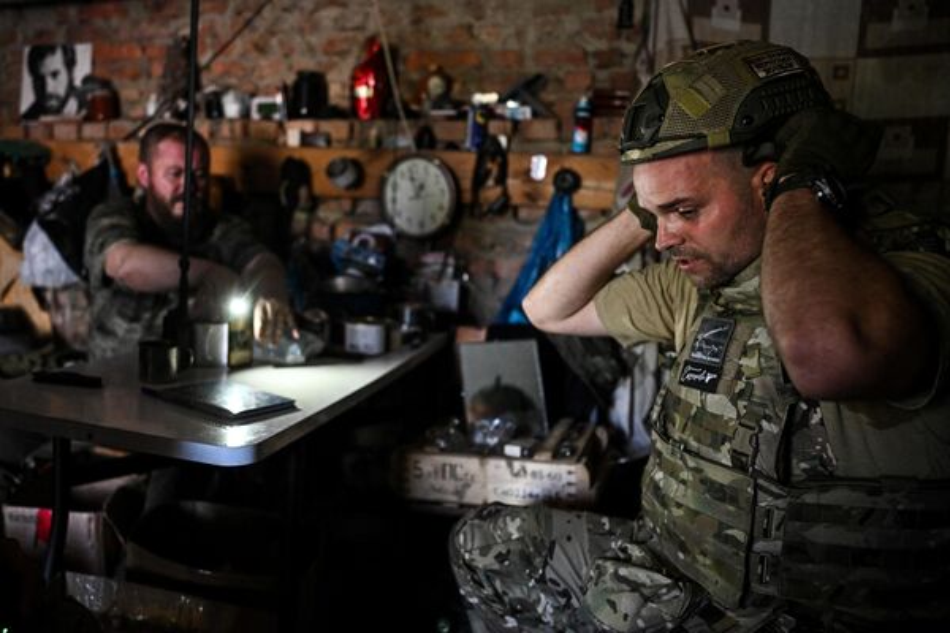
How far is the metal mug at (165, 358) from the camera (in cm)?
206.4
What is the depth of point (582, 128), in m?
3.193
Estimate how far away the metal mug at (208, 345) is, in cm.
229.5
